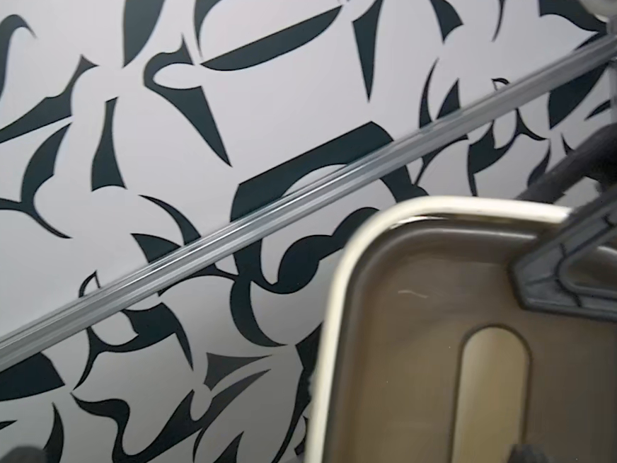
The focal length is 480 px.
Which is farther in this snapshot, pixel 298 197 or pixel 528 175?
pixel 528 175

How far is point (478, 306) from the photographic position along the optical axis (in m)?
0.172

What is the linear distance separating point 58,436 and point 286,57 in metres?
0.596

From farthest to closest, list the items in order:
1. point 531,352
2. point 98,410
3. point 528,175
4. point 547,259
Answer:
1. point 528,175
2. point 98,410
3. point 531,352
4. point 547,259

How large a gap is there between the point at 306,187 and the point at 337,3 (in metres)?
0.244

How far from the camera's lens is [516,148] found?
0.870m

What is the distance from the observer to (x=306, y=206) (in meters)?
0.708

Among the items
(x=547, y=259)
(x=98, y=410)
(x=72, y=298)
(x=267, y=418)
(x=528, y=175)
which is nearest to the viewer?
(x=547, y=259)

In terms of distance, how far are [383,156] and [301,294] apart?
9.39 inches

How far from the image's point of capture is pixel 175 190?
62.8cm

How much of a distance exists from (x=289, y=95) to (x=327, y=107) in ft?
0.213

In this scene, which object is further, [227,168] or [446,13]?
[446,13]

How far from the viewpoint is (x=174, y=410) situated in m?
0.728

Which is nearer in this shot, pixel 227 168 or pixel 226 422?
pixel 227 168

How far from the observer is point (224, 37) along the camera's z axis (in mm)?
599

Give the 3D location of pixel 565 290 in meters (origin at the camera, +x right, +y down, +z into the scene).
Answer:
(0.075, 0.016, 0.149)

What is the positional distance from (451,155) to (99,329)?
60.8 cm

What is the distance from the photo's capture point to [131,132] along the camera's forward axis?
1.912 ft

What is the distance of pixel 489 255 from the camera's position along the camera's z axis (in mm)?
166

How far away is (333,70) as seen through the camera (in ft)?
2.223

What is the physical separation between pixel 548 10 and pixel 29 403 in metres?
0.972

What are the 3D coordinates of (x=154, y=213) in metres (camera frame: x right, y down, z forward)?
(-0.210, -0.024, 0.625)

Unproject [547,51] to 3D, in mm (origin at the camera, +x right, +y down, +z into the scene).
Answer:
(396, -286, 829)
